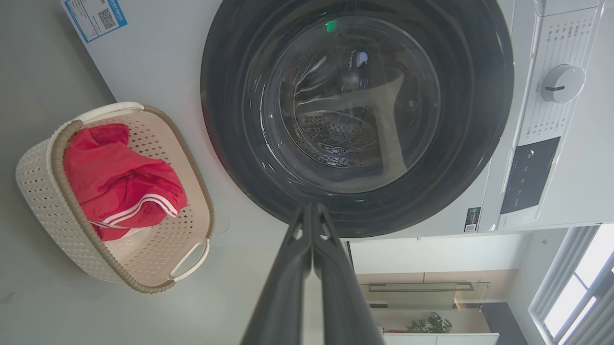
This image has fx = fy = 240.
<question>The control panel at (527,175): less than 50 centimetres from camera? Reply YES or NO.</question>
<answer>YES</answer>
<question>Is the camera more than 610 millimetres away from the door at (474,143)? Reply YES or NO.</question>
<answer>NO</answer>
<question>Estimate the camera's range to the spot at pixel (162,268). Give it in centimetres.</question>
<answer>36.3 centimetres from the camera.</answer>
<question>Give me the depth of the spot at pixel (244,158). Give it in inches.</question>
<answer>It's 14.1 inches away.</answer>
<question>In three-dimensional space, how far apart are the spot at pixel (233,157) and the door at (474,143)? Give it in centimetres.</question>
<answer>Somewhere around 32.2 centimetres.</answer>
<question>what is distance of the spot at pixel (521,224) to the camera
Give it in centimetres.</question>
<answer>It's 39.1 centimetres away.</answer>
